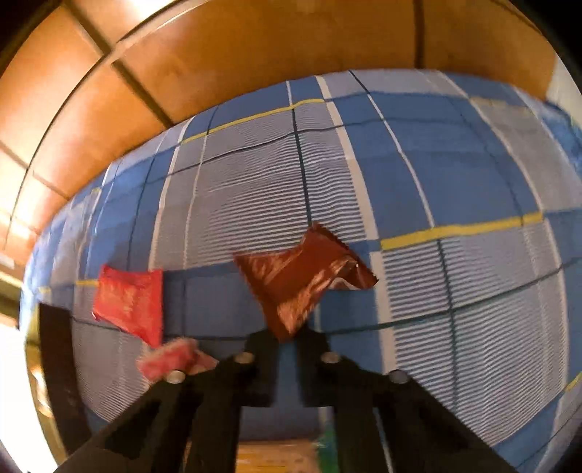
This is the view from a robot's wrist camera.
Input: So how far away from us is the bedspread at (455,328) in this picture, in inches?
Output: 3.7 in
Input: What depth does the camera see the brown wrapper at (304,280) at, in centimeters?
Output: 10.9 cm
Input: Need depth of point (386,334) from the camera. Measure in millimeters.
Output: 107 mm
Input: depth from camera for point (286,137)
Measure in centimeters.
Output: 17.4 cm
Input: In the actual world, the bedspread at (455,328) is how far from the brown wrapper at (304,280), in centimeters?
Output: 9.3 cm
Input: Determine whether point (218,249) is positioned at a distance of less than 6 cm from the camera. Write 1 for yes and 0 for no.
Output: 0
